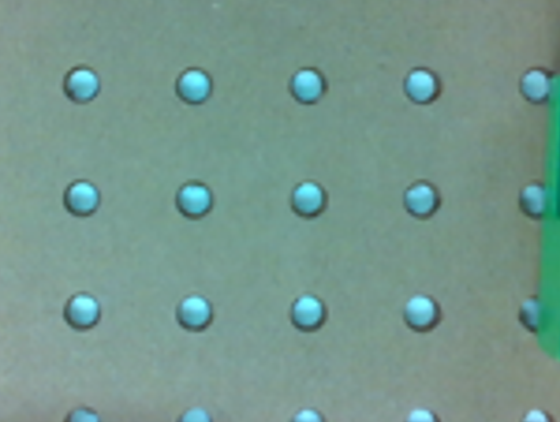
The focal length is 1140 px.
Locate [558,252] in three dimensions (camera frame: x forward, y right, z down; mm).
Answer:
(244, 58, 8)

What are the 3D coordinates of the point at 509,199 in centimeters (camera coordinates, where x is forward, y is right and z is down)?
(25.7, 5.1, -0.3)

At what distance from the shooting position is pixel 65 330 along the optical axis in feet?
0.833

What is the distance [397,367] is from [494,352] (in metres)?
0.022

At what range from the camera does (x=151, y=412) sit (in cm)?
25.6

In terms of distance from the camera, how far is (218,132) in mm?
253

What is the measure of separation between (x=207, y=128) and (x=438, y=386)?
77mm

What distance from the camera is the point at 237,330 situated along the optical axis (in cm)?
25.6

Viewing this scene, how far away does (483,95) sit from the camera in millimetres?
256

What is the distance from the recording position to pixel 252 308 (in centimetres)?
25.5

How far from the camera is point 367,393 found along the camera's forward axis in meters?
0.258

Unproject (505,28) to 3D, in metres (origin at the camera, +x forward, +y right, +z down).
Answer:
(0.255, 0.050, -0.040)

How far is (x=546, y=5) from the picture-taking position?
255 millimetres

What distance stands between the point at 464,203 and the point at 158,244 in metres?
0.069

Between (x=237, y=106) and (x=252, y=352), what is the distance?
0.055 meters

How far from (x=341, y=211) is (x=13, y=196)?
0.073 metres

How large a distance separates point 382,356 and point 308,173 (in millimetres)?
44

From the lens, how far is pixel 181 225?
0.254 meters
